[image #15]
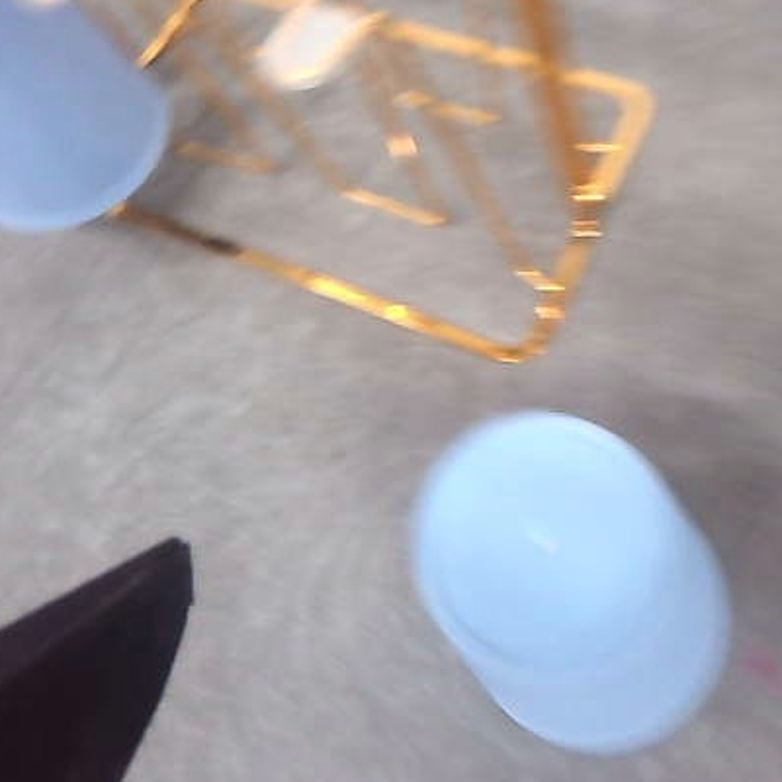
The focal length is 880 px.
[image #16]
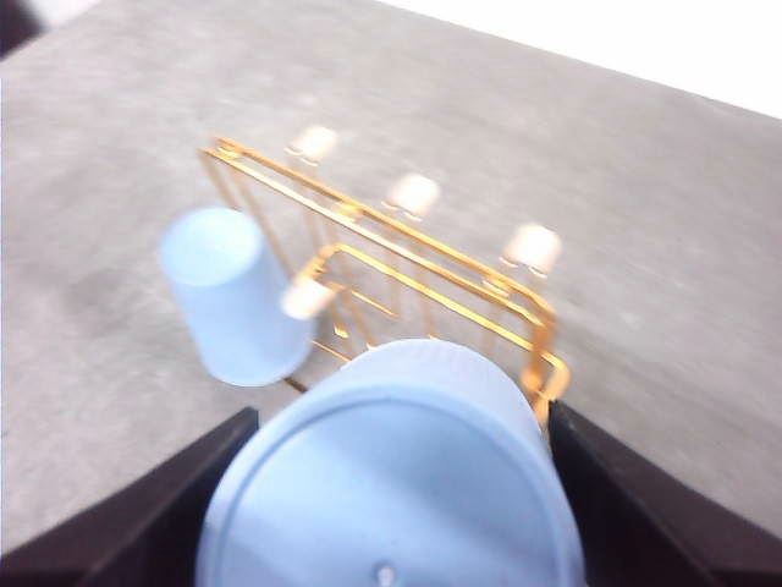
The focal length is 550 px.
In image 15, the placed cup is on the right.
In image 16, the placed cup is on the left.
